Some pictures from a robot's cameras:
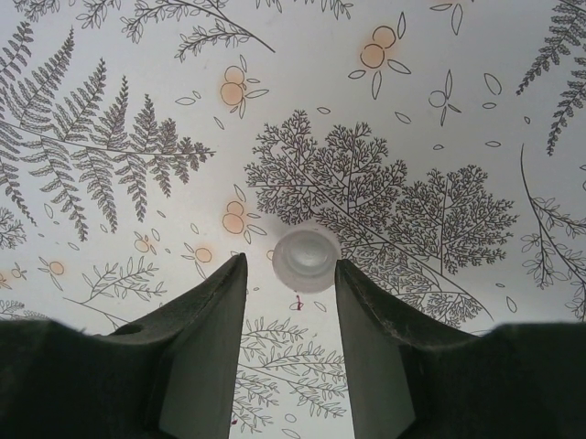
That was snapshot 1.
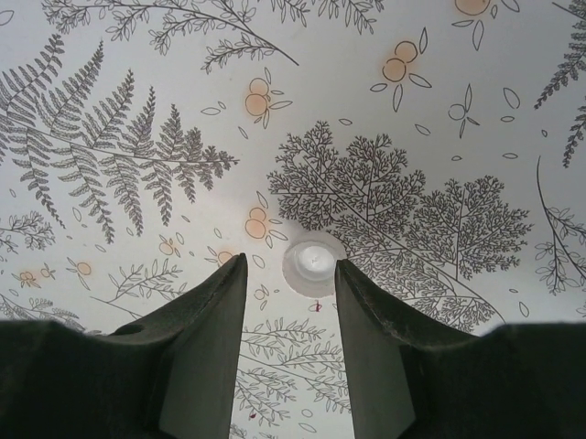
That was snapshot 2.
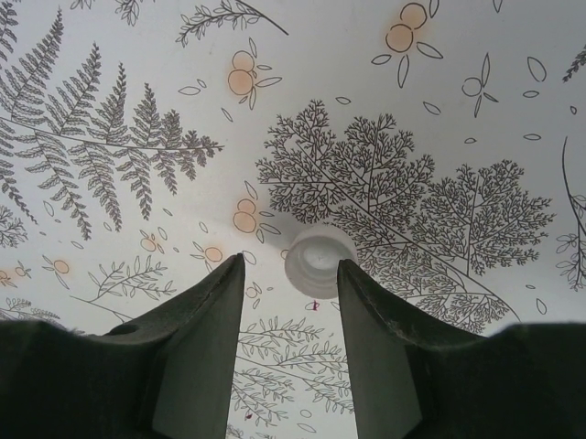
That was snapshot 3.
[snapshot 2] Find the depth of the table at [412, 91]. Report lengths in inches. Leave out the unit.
5.9
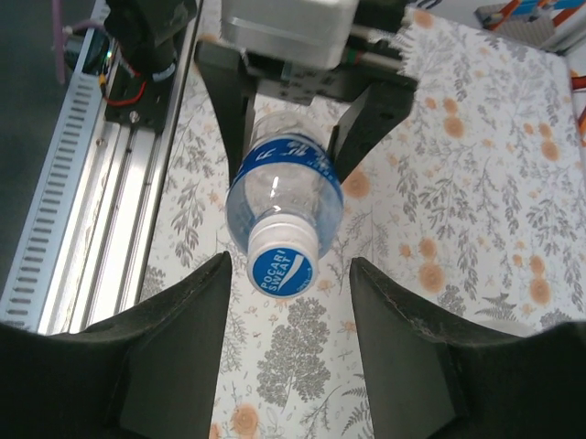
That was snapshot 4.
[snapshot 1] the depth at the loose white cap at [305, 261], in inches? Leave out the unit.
6.9
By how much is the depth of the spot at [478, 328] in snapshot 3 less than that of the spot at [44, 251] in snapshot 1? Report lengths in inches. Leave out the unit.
1.3
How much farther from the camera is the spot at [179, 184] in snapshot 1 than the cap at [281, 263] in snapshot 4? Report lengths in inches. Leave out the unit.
1.1
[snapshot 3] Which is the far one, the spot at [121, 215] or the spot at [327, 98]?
spot at [121, 215]
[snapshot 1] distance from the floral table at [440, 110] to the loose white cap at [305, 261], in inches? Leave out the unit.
3.5
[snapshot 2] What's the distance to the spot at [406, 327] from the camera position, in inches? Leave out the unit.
3.0
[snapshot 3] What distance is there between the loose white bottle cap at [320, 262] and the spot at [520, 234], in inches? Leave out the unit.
3.3
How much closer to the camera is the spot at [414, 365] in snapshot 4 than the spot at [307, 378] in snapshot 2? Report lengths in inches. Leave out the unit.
5.3
